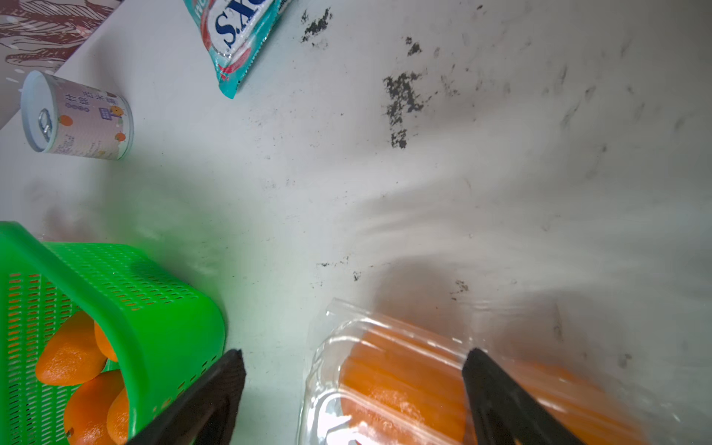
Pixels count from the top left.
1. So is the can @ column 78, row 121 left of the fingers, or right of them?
Pretty sure it's left.
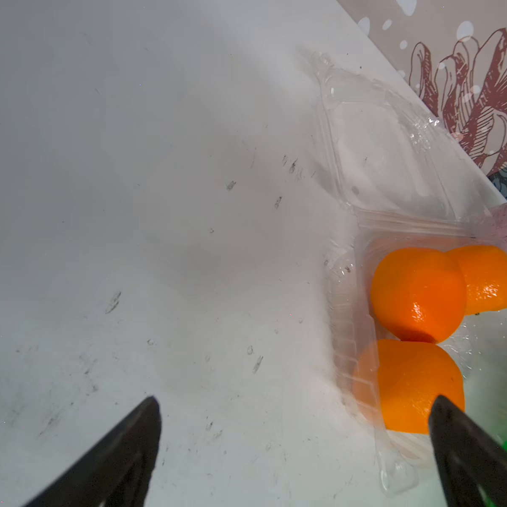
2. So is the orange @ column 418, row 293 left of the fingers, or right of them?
Pretty sure it's right.
